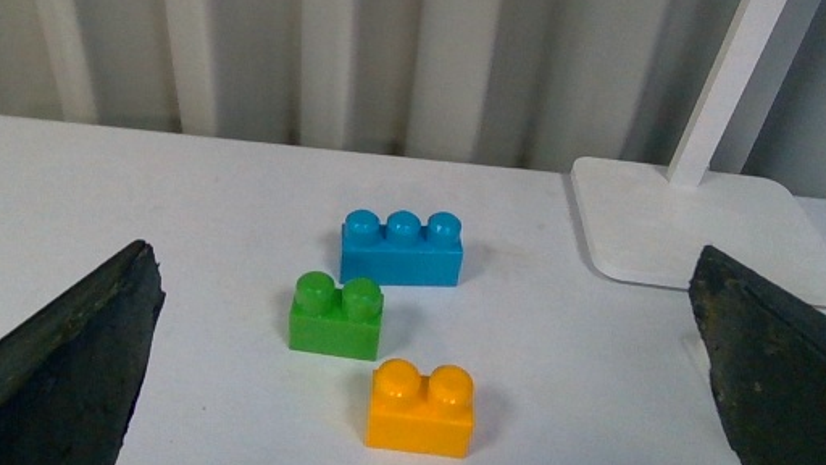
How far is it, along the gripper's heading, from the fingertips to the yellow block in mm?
Roughly 171 mm.
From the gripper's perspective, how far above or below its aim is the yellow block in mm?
262 mm down.
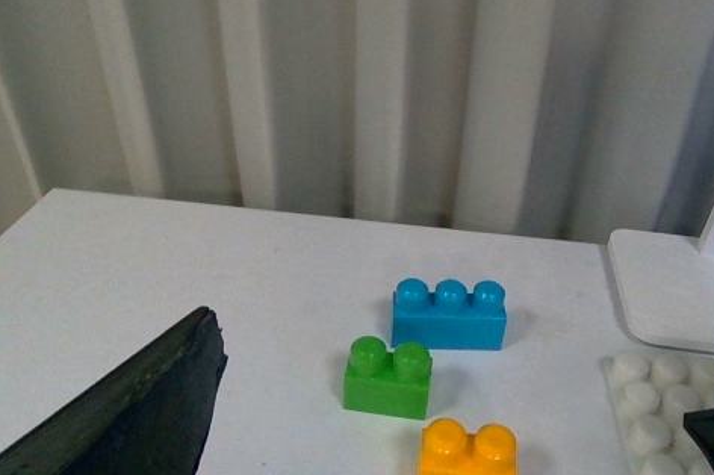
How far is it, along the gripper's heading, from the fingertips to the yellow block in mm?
Roughly 171 mm.
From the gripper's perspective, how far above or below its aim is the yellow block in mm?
263 mm down.
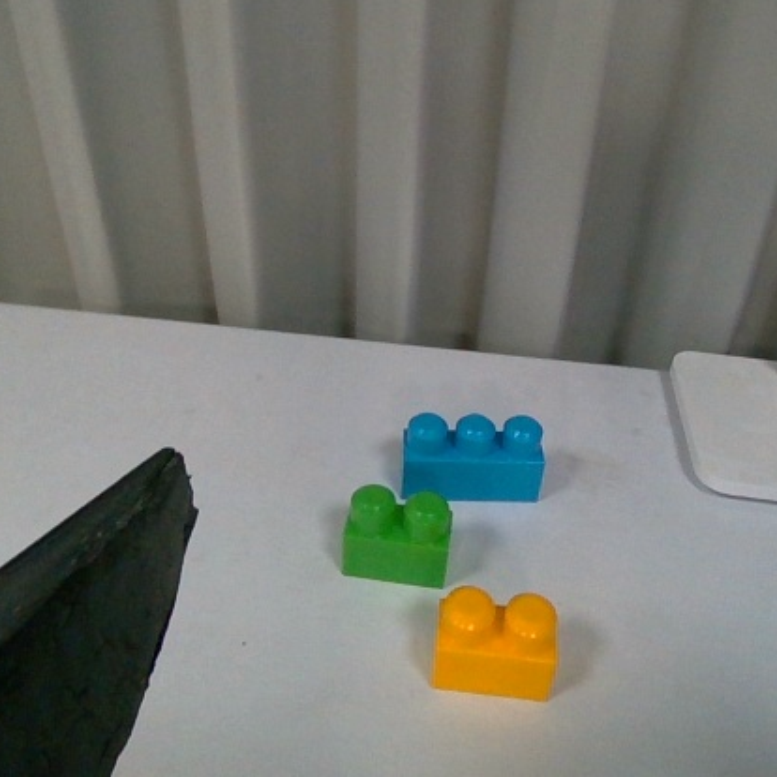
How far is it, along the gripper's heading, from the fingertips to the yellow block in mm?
Roughly 171 mm.
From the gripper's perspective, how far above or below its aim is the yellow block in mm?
262 mm down.
